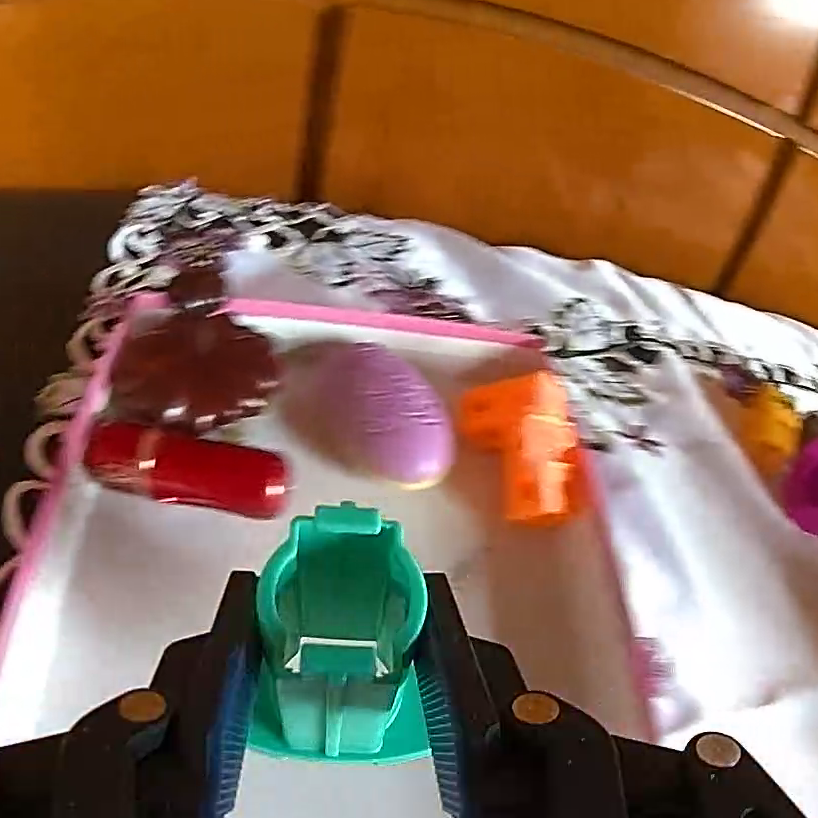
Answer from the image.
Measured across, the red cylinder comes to 24 mm.
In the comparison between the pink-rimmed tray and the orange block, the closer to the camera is the pink-rimmed tray.
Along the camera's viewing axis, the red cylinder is 205 mm out.
